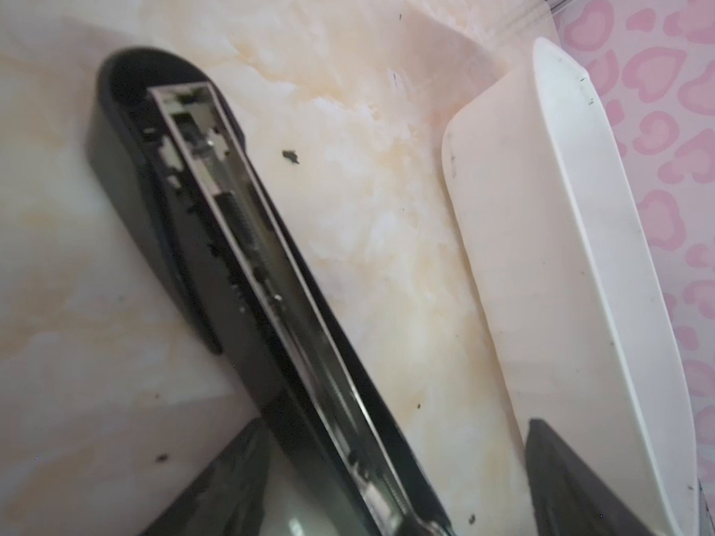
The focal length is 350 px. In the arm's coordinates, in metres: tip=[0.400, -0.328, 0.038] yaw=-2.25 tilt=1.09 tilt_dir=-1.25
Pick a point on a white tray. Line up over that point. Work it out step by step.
White tray: at (546, 212)
Going straight down, the gripper lands at: (388, 440)
Offset right in the image ≈ 0.073 m
Offset up in the image ≈ 0.080 m
Image right, in the arm's axes = (cos(yaw), sin(yaw)) = (cos(-2.25), sin(-2.25)) = (-0.628, -0.778)
Image up, in the arm's axes = (-sin(yaw), cos(yaw)) = (0.778, -0.628)
Move = offset right · image right + offset up · image up = 0.073 · (-0.628, -0.778) + 0.080 · (0.778, -0.628) = (0.016, -0.107) m
Target = tip + move = (0.400, -0.328) + (0.016, -0.107) = (0.416, -0.435) m
Distance to move = √(0.016² + (-0.107)²) = 0.108 m
Lined up already (within 0.02 m)? 0.108 ≥ 0.02, so no
